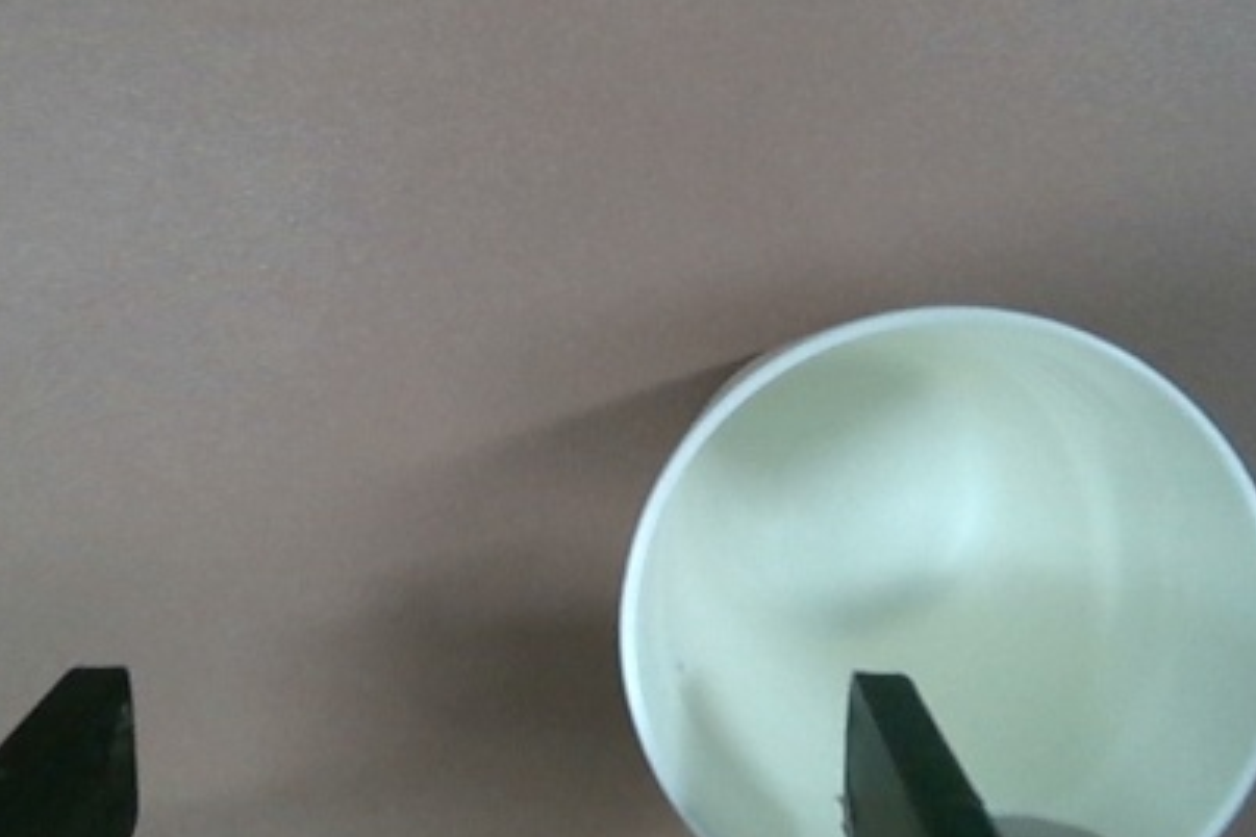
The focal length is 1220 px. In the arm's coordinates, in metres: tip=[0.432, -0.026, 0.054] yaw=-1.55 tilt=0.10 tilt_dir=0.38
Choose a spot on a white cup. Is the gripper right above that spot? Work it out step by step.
White cup: pixel (976, 504)
Where the gripper would land: (523, 619)
Gap right in the image ≈ 0.082 m
Gap up in the image ≈ 0.021 m
Image right, in the arm's axes = (cos(yaw), sin(yaw)) = (cos(-1.55), sin(-1.55)) = (0.021, -1.000)
Image up, in the arm's axes = (-sin(yaw), cos(yaw)) = (1.000, 0.021)
Move = gap right · image right + gap up · image up = 0.082 · (0.021, -1.000) + 0.021 · (1.000, 0.021) = (0.023, -0.082) m
New position = tip + move = (0.432, -0.026) + (0.023, -0.082) = (0.455, -0.108) m
Distance to move = √(0.023² + (-0.082)²) = 0.085 m
Lined up (within 0.02 m)? 0.085 ≥ 0.02, so no
